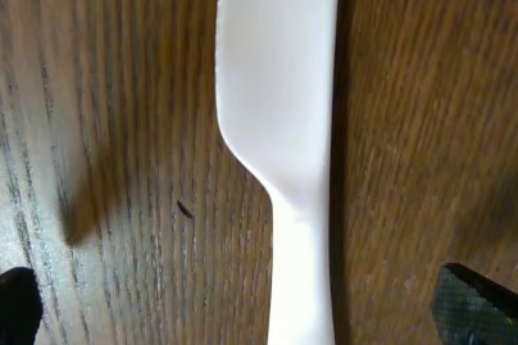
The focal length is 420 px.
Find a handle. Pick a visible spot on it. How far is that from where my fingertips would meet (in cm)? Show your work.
Where the fingertips would meet: pixel (235, 287), depth ~ 9.5 cm
Handle: pixel (299, 337), depth ~ 11.2 cm
Ahead = object depth - fingertip depth = 11.2 - 9.5 = 1.7 cm
Right of the fingertips ~ 1.7 cm
Down from the fingertips ~ 2.0 cm
Total distance = sqrt(ahead**2 + right**2 + down**2) = sqrt(1.7**2 + 1.7**2 + 2.0**2) = 3.1 cm
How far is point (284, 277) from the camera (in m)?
0.102
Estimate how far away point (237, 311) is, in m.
0.113
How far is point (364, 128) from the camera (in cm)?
8.8
